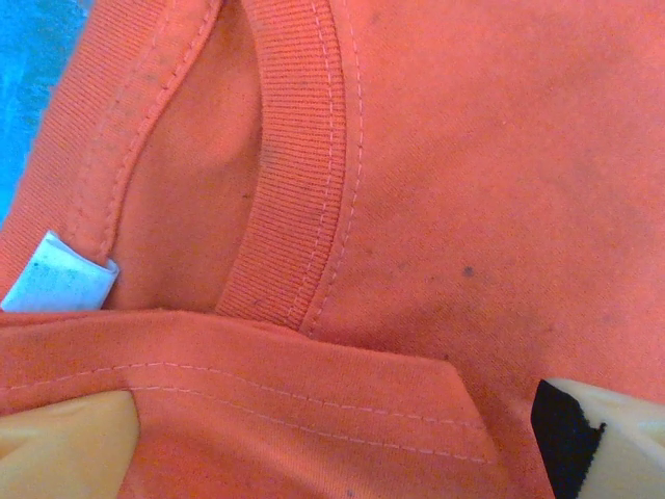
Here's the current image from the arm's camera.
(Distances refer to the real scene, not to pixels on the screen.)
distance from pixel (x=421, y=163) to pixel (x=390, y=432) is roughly 6.3 centimetres
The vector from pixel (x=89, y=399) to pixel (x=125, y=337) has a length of 1.5 centimetres.
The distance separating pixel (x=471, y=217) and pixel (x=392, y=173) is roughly 2.2 centimetres.
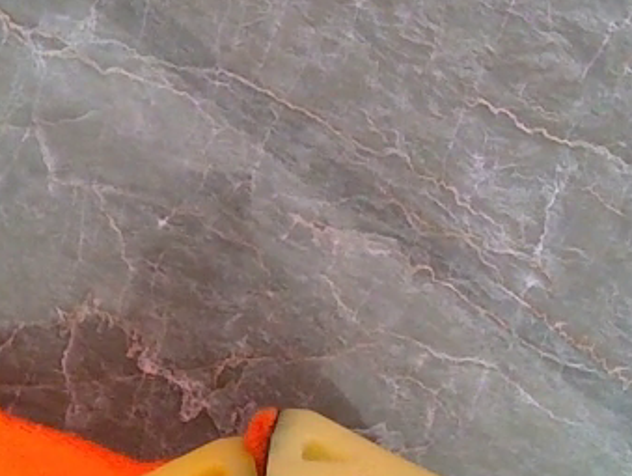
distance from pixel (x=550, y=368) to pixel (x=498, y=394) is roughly 1.4 centimetres
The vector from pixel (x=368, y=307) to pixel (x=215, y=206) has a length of 4.2 centimetres.
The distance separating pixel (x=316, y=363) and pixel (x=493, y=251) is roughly 4.9 centimetres.
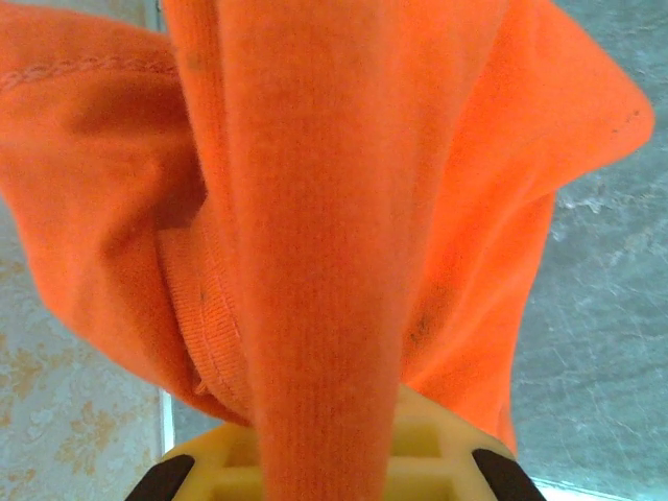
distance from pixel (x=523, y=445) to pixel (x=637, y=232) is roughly 14.6 centimetres
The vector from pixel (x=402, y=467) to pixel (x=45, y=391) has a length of 31.7 centimetres.
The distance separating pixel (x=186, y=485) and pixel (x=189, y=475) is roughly 0.3 centimetres.
